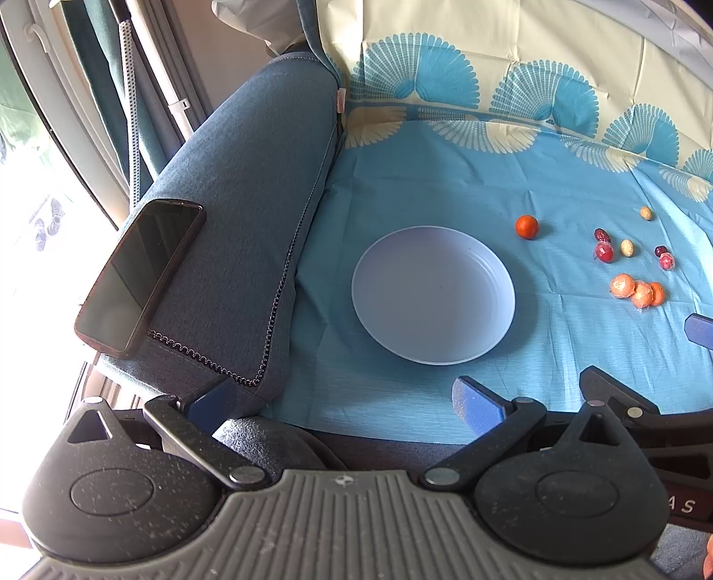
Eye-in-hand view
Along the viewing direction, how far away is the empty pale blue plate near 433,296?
0.400 metres.
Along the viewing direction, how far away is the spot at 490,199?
0.494 metres.
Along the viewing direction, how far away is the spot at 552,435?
0.079 metres.
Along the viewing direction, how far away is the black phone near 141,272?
0.253 metres.
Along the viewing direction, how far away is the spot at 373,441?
0.322 metres.
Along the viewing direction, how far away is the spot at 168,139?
0.740 metres.
